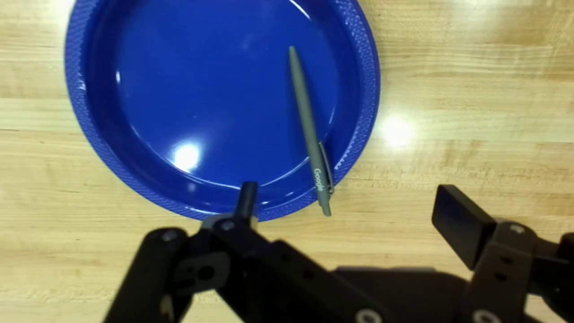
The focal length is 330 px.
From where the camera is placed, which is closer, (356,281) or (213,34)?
(356,281)

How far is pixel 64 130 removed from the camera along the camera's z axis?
0.272 metres

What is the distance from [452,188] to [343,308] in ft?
0.338

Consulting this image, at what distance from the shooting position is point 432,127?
27.9 cm

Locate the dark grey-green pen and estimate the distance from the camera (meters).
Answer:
(306,121), 0.258 meters

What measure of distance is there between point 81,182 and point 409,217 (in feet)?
1.012

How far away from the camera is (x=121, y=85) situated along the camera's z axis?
0.254 m

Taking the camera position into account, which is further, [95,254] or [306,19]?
[95,254]

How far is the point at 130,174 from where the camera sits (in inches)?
10.31

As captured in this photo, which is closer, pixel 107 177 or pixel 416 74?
pixel 416 74

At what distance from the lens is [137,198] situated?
30.4cm

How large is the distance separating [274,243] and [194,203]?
0.199m

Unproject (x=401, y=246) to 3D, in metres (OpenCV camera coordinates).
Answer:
(0.119, 0.088, 0.342)

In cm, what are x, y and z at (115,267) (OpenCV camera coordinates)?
(-18.0, 11.1, 34.4)

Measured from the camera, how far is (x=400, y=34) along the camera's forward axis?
242mm

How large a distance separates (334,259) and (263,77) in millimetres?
205

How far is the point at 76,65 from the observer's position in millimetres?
223

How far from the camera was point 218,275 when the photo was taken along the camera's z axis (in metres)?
0.114
